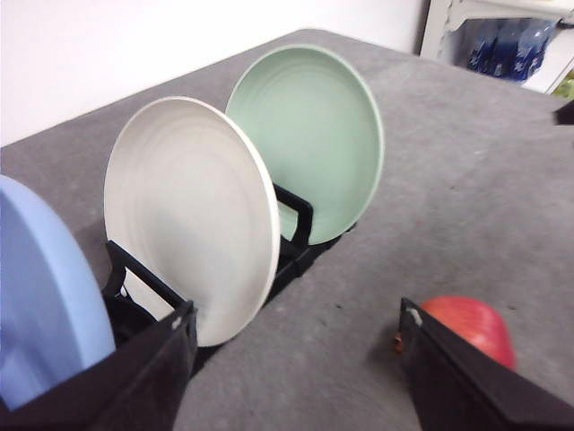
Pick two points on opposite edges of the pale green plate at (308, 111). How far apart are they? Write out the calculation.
Actual size ~ 19.3 cm
Edges: (267, 54), (366, 208)
Size in pixels = sqrt((366 - 267)**2 + (208 - 54)**2) = 183 px
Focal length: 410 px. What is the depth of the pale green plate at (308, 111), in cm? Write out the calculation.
Depth = focal length * actual size / size in pixels = 410 * 19.3 / 183 = 43.2 cm
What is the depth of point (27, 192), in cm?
21.8
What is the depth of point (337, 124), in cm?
41.9
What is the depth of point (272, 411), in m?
0.328
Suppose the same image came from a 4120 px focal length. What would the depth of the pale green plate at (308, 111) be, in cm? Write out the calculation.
Depth = focal length * actual size / size in pixels = 4120 * 19.3 / 183 = 434.5 cm
